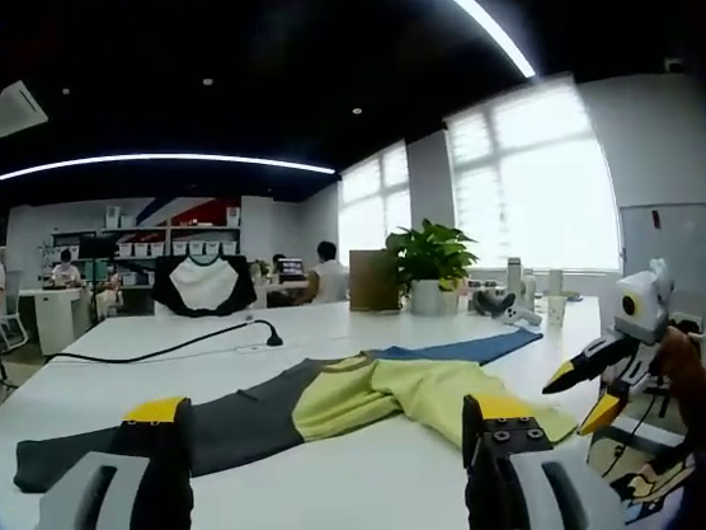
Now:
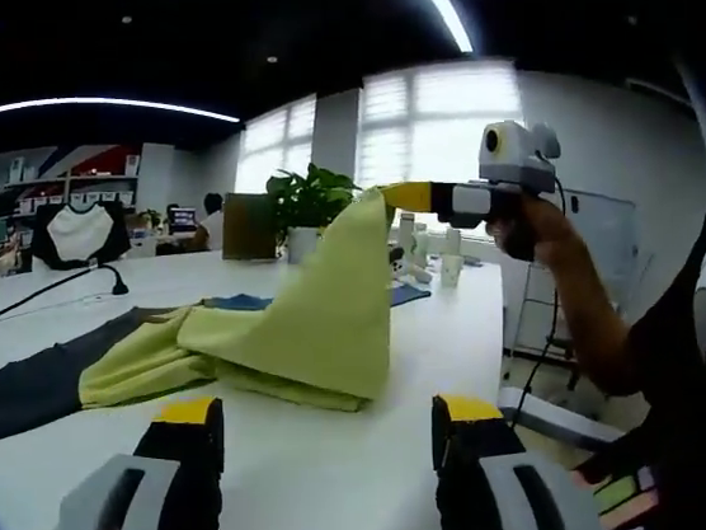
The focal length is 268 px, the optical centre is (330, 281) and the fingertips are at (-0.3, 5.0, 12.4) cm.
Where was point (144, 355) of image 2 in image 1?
[345, 398]
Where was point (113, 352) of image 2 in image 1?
[312, 397]
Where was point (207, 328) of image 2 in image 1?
[390, 375]
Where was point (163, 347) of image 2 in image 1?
[359, 391]
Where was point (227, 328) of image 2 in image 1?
[406, 375]
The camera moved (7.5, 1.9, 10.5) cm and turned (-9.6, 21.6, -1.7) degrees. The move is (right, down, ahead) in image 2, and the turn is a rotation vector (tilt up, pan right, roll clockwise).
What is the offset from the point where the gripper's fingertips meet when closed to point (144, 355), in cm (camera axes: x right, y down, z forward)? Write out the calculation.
Match in image 1: (345, 398)
Lens distortion: too large to triangulate
Estimated depth ≈ 20.3 cm
Right of the camera ≈ -17.9 cm
Down from the camera ≈ 7.0 cm
From the fingertips = (right, down, depth) - fingertips = (-17.9, 7.0, 20.3) - (-0.3, 5.0, 12.4) = (-17.6, 2.0, 7.9) cm
Between the fingers? no
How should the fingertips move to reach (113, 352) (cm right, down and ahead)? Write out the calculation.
Match in image 1: (312, 397)
Lens distortion: too large to triangulate
Estimated depth ≈ 19.4 cm
Right of the camera ≈ -21.7 cm
Down from the camera ≈ 7.1 cm
From the fingertips = (right, down, depth) - fingertips = (-21.7, 7.1, 19.4) - (-0.3, 5.0, 12.4) = (-21.4, 2.1, 7.0) cm
Between the fingers? no
